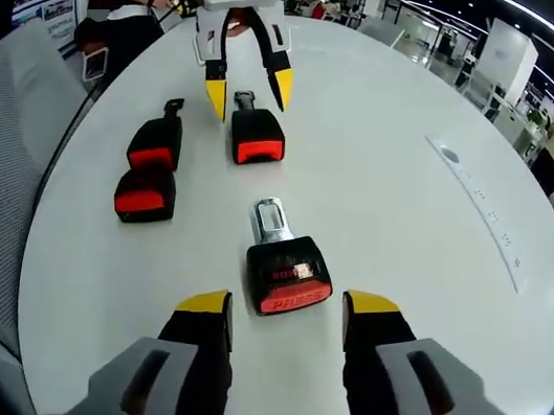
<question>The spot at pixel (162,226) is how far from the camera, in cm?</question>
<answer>16.7 cm</answer>
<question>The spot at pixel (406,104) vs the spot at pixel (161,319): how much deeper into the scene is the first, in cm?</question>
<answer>24.3 cm</answer>
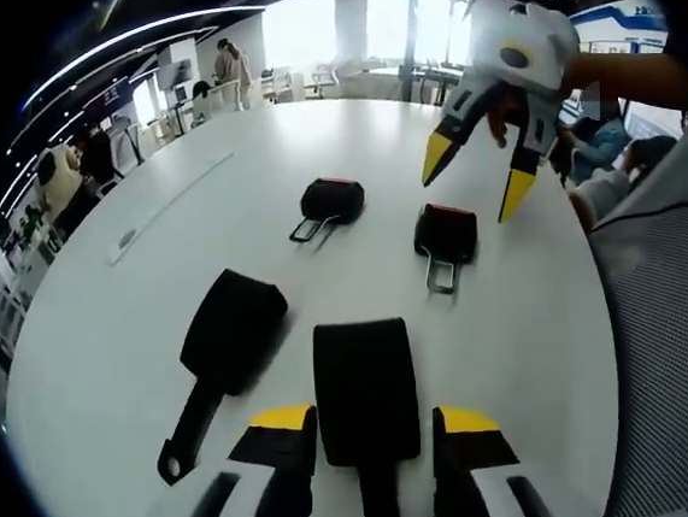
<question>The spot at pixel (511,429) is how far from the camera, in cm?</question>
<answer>9.3 cm</answer>
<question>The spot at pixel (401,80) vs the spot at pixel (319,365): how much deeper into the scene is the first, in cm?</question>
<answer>60.3 cm</answer>
